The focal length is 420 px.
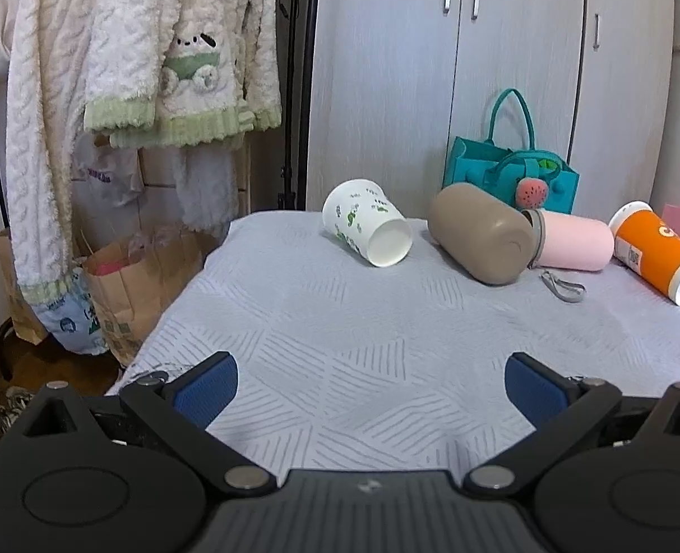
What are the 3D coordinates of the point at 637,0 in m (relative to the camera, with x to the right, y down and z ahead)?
(0.819, -0.765, 0.745)

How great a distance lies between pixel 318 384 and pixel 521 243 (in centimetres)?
22.8

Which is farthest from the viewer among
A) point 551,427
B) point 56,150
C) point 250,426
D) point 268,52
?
point 268,52

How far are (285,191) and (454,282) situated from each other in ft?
3.24

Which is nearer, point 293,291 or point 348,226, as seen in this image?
point 293,291

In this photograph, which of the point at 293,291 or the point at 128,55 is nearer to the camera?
the point at 293,291

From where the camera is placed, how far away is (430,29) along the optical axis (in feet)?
2.75

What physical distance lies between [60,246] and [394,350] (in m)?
0.74

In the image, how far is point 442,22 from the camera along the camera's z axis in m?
0.83

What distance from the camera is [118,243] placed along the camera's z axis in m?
1.00

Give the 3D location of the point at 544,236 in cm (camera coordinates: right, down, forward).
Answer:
(20.8, -4.0, 39.0)

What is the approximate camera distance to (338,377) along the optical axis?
25.0cm

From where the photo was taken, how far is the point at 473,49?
0.86 m

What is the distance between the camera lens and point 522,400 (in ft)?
0.40

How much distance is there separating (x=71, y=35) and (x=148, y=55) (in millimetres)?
309

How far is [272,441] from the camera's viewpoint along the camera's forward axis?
200mm

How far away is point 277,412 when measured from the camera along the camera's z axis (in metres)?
0.22

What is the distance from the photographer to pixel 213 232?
107.2cm

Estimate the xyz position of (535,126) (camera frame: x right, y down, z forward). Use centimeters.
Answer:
(49.3, -38.1, 93.3)

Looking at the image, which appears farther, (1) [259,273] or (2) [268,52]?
(2) [268,52]

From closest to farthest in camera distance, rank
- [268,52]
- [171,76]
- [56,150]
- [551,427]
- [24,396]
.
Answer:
[551,427]
[171,76]
[56,150]
[268,52]
[24,396]

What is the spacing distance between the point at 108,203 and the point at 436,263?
3.655ft

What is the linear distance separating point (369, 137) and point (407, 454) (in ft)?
2.87
